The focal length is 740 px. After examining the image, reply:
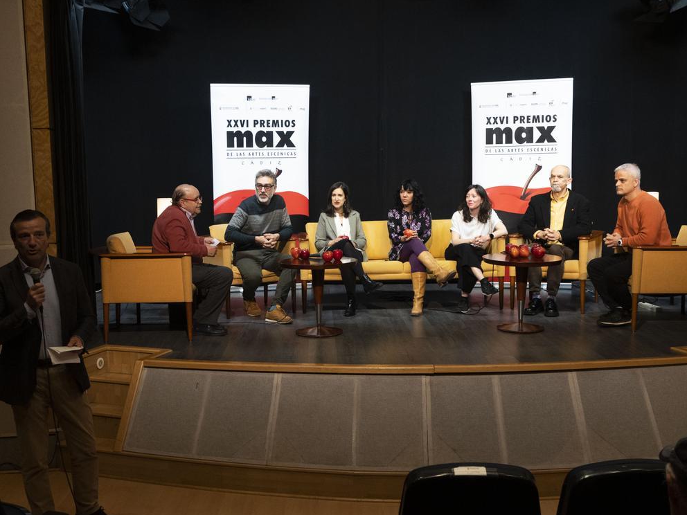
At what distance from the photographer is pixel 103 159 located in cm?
781

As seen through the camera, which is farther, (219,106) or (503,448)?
(219,106)

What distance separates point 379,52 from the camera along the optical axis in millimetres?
7980

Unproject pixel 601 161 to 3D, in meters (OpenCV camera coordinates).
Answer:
(2.79, -1.04, 7.99)

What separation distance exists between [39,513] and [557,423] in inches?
102

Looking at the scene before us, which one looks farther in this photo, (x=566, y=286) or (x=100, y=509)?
(x=566, y=286)

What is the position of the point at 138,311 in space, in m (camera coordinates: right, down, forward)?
(-1.64, 0.44, 5.89)

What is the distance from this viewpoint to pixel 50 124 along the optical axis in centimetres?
422

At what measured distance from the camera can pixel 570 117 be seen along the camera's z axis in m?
7.44

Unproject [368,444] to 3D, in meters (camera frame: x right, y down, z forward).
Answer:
(0.13, 0.98, 3.87)

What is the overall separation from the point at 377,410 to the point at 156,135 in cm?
495

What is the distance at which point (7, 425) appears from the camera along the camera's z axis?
13.9 feet

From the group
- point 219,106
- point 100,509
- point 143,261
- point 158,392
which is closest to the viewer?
point 100,509

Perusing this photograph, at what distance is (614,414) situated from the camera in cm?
403

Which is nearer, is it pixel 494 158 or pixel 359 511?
pixel 359 511

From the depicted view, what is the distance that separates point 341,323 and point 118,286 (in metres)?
1.73

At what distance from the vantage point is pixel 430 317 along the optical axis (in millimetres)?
6065

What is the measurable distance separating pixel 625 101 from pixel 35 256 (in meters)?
6.70

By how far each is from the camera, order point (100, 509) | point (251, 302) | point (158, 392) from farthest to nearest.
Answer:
point (251, 302) → point (158, 392) → point (100, 509)

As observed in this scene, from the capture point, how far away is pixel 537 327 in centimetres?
552

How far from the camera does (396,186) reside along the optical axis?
815 centimetres

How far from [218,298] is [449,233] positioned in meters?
2.43

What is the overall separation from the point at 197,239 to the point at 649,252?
133 inches
